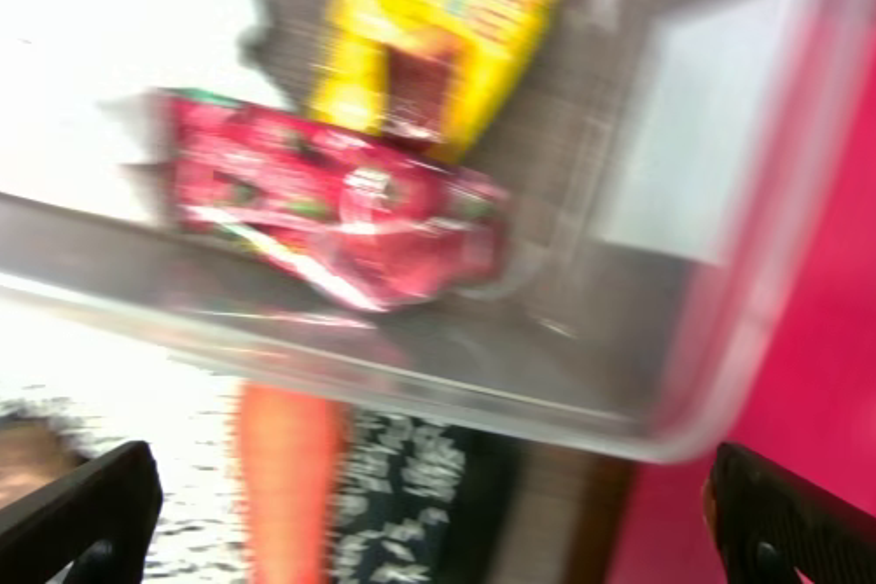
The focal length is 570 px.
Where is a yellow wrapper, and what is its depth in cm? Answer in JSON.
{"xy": [439, 16], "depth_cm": 17.5}
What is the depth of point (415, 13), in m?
0.17
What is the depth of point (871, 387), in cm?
26.6
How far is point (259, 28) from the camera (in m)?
0.19
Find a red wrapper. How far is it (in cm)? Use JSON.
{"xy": [373, 222], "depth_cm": 17.9}
